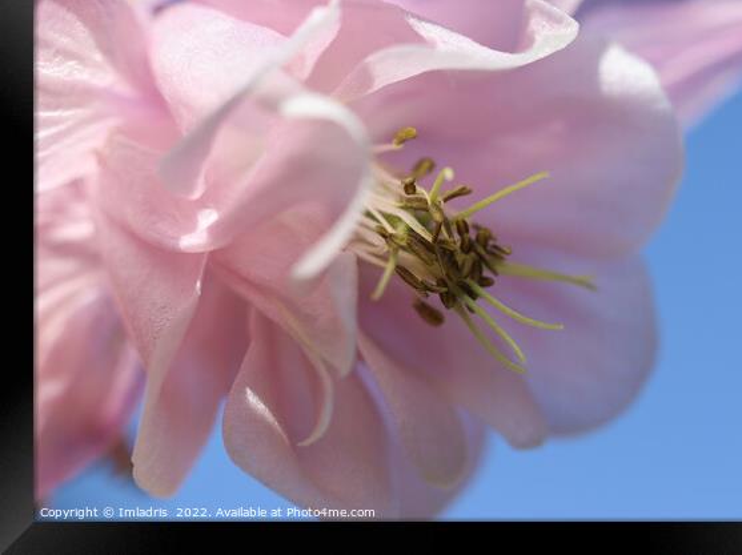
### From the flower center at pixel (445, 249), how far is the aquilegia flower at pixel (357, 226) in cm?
My estimate is 0.5 cm.

